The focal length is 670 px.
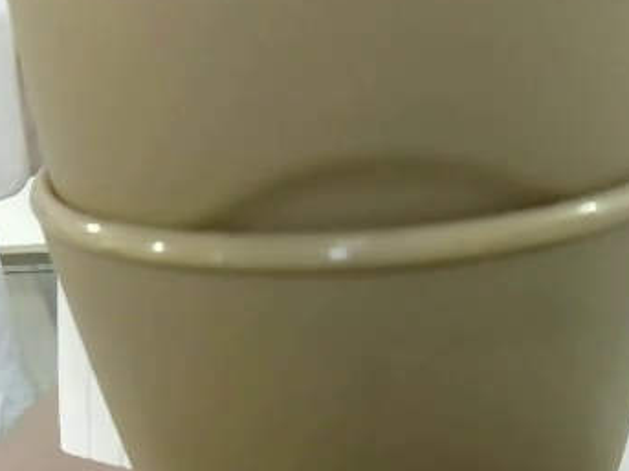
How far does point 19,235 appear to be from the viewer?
1167mm

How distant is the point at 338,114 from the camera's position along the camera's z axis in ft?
0.18

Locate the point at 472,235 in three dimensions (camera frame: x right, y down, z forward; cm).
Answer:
(1.4, 0.0, 5.8)

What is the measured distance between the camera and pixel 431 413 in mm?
66

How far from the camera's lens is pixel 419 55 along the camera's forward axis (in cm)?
5.5

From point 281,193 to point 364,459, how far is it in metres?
0.03

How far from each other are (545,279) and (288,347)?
0.03m

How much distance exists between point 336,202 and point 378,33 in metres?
0.01

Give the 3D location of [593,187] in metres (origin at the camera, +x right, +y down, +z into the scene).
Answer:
(0.027, -0.005, 0.061)

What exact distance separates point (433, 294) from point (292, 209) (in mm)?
15

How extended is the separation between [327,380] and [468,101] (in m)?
0.03

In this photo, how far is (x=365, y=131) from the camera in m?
0.06

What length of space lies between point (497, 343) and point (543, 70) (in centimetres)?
2.7

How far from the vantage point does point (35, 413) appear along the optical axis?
536 mm

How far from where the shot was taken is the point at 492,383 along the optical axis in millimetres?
65

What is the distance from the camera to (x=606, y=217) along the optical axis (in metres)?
0.06

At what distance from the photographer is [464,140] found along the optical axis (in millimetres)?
57

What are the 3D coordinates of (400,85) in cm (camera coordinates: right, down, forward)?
(0.7, -1.3, 5.5)
